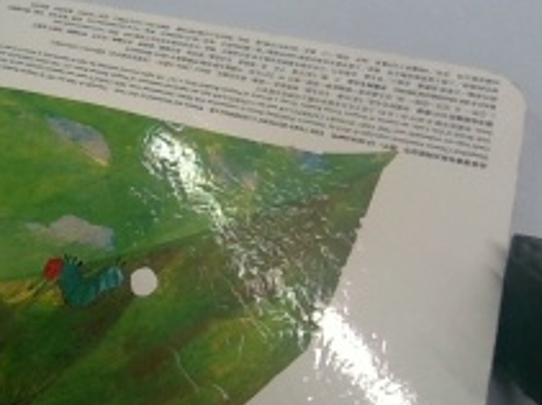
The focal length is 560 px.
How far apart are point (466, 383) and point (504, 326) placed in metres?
0.012

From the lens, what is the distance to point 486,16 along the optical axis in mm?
148

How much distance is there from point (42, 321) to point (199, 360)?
27mm

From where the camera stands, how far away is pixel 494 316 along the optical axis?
0.298ft

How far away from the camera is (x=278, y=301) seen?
0.090 metres

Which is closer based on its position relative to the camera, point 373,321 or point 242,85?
point 373,321

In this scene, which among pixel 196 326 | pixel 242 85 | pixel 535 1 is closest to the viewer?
pixel 196 326

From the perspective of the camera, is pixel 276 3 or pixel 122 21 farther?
pixel 276 3

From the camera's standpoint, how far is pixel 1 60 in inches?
4.81

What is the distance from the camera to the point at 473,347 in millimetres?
88

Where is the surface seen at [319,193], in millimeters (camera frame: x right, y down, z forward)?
(8, -2, 101)

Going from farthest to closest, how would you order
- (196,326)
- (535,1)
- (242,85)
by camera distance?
(535,1) → (242,85) → (196,326)

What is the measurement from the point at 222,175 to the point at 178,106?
2.1 cm

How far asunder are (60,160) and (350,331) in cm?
6.2

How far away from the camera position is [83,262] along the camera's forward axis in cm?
9.2

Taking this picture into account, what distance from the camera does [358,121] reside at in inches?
4.31

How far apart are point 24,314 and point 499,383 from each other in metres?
0.076

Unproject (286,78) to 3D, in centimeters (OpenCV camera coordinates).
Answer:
(0.3, -2.6, 11.9)

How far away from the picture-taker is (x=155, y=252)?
0.093 metres

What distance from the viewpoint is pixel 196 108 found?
11.3 cm

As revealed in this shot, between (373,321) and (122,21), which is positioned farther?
(122,21)

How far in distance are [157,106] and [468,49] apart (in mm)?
78

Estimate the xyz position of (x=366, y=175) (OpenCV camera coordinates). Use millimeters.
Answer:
(16, -5, 103)
